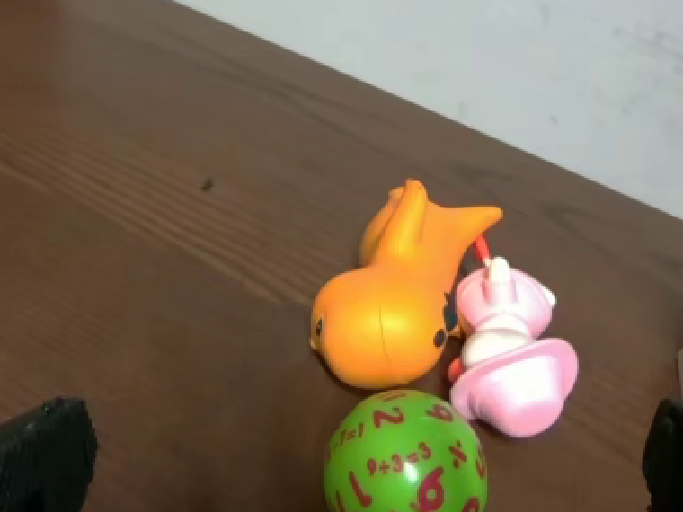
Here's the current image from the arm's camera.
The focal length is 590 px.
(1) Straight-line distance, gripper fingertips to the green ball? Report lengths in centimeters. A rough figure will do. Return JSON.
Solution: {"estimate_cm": 13}
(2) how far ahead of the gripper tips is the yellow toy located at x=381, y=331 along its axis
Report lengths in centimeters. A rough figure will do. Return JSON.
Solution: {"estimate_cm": 15}
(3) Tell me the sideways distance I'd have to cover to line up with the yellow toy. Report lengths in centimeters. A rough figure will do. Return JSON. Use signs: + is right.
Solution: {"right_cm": 1}
